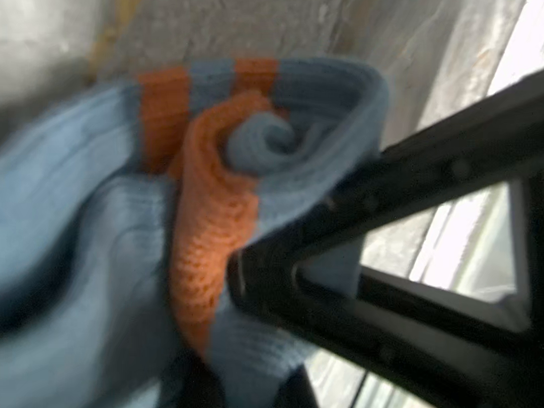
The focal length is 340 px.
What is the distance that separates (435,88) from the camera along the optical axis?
0.129 metres

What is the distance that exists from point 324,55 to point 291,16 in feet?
0.051

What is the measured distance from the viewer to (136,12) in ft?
0.187

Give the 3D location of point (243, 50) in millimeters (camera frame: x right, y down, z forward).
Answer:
(-7, -33, 73)

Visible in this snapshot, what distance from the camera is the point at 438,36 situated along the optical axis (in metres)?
0.117

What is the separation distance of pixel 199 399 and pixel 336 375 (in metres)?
0.122

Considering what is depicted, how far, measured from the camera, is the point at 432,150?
57mm

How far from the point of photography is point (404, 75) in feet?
0.376

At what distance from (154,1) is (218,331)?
0.061 metres

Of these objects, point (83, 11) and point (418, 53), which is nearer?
point (83, 11)

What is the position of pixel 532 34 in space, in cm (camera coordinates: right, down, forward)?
(12.5, -7.6, 16.1)

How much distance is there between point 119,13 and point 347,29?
0.201 ft

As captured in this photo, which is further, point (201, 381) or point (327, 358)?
point (327, 358)

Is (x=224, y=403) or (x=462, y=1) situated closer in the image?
(x=224, y=403)

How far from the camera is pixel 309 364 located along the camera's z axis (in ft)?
0.521

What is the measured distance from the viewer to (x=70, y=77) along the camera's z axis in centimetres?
5.5

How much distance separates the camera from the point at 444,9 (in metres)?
0.113

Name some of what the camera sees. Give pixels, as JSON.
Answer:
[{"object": "light blue sock", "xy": [10, 231]}]
